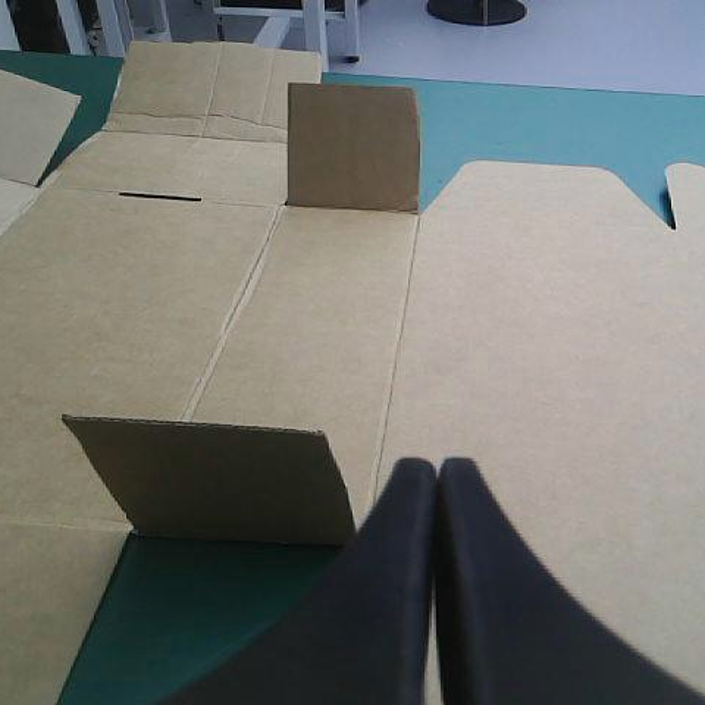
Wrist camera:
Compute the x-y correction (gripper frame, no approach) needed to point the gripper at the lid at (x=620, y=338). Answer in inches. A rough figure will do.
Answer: right: 4 inches / down: 3 inches
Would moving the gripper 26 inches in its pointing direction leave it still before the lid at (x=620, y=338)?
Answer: nope
